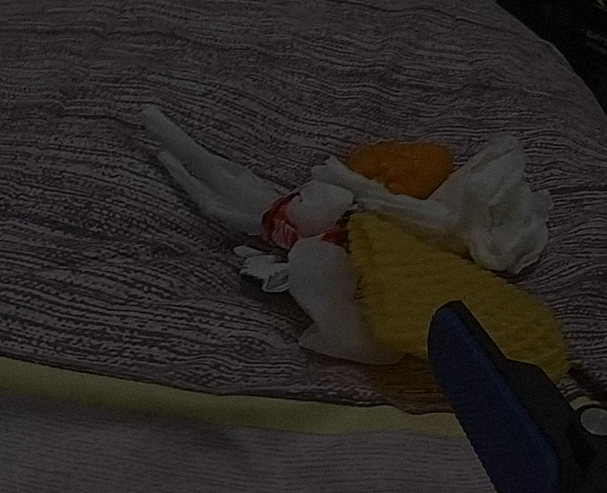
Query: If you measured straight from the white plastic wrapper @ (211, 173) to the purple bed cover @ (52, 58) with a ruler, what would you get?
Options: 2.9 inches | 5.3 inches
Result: 5.3 inches
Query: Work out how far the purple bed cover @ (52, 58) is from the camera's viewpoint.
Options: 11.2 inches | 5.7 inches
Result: 11.2 inches
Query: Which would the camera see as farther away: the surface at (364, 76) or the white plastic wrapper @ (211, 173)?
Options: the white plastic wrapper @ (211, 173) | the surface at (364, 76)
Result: the surface at (364, 76)
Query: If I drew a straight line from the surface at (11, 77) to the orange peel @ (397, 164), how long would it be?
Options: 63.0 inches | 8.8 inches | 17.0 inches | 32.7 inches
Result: 8.8 inches
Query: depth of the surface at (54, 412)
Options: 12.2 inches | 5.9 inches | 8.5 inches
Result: 5.9 inches
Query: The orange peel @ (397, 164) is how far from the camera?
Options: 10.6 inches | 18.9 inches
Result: 10.6 inches
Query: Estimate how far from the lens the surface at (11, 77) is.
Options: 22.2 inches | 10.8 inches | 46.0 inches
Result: 10.8 inches
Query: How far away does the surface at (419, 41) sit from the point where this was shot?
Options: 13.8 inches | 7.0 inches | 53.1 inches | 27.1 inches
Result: 13.8 inches
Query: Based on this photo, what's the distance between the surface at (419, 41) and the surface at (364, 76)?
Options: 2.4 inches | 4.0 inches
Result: 2.4 inches
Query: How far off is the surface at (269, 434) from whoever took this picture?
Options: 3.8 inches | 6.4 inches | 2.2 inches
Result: 6.4 inches
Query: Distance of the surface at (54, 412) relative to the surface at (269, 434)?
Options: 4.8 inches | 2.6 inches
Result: 2.6 inches
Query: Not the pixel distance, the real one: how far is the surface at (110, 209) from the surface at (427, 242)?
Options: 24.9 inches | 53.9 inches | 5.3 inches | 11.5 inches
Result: 5.3 inches
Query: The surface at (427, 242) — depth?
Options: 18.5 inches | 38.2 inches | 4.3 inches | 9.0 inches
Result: 9.0 inches
